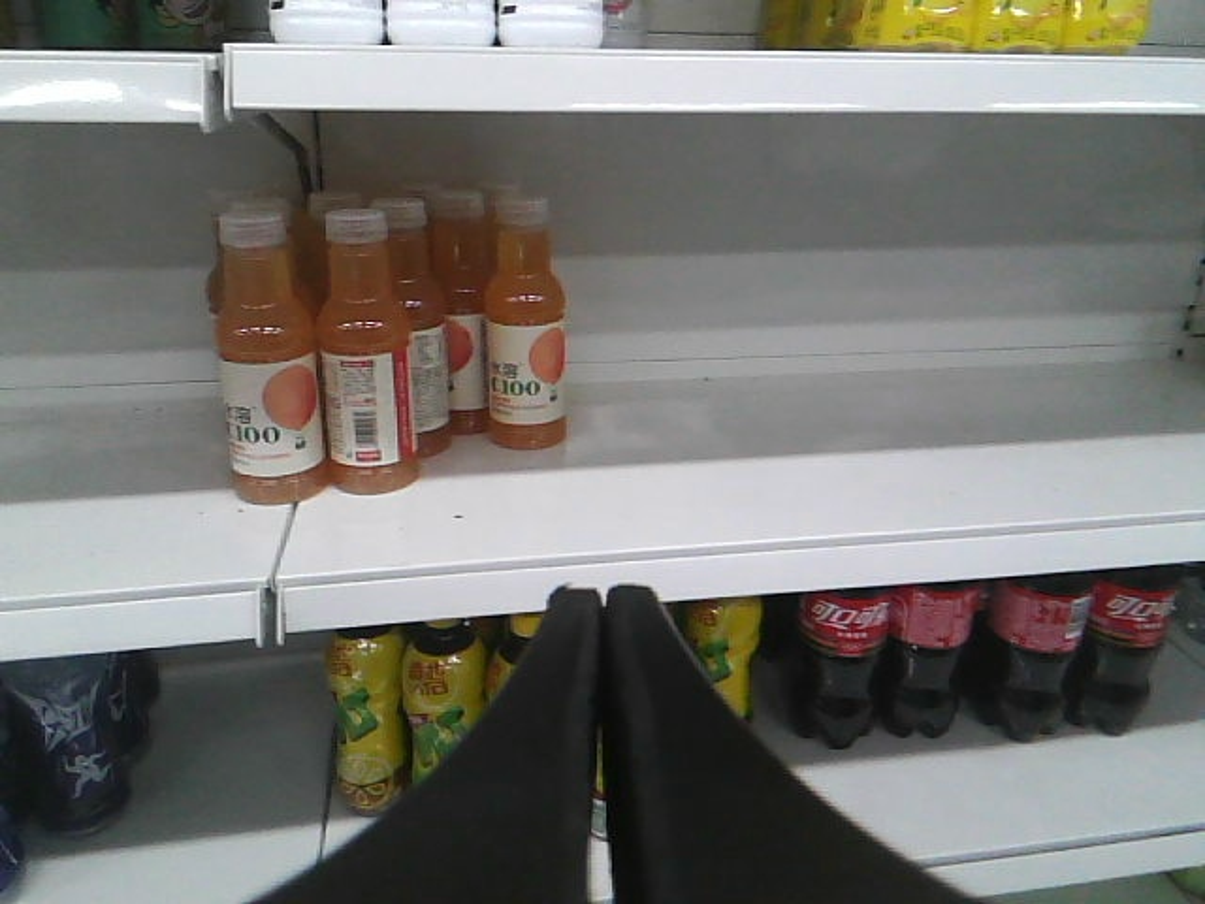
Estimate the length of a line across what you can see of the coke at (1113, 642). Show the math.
Real span ~ 6.5 cm
Edges: (1086, 635), (1157, 654)
Apparent span = sqrt((1157 - 1086)**2 + (654 - 635)**2) = 73 px
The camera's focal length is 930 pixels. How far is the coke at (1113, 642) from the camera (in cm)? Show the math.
Depth = focal length * real span / apparent span = 930 * 6.5 / 73 = 82.8 cm
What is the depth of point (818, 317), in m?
0.936
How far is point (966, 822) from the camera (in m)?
0.788
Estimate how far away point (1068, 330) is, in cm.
98.8
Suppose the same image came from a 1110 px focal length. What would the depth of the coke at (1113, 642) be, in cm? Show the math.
Depth = focal length * real span / apparent span = 1110 * 6.5 / 73 = 98.8 cm
